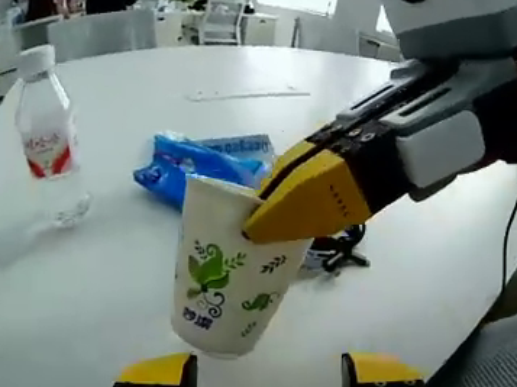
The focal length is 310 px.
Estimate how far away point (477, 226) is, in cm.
37.8
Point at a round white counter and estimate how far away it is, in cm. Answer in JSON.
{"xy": [58, 325], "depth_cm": 18.5}
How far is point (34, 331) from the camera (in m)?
0.174
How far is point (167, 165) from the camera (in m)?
0.316
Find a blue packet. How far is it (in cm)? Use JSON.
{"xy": [210, 157], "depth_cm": 31.4}
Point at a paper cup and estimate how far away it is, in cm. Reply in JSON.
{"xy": [230, 270], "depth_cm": 13.5}
